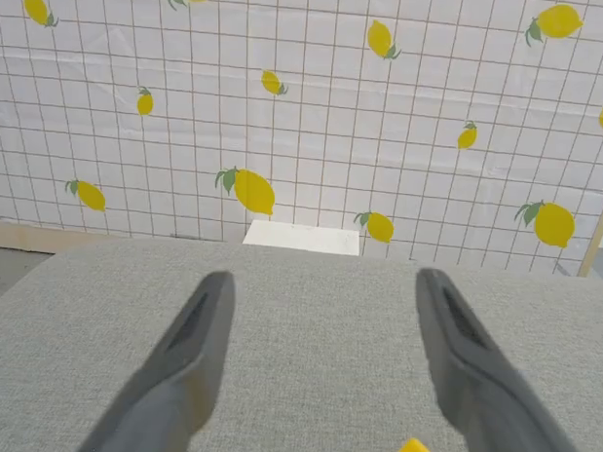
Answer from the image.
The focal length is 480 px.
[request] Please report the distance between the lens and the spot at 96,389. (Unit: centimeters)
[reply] Around 28.9 centimeters.
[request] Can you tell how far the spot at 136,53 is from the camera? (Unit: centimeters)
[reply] Approximately 87.2 centimeters.
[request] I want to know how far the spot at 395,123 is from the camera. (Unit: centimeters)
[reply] Approximately 88.4 centimeters.
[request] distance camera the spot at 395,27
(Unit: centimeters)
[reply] I'd say 81.6 centimeters.
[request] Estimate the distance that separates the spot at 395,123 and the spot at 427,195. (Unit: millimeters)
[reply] Estimated: 157 millimeters.
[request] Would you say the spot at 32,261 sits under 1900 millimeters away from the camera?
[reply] Yes.
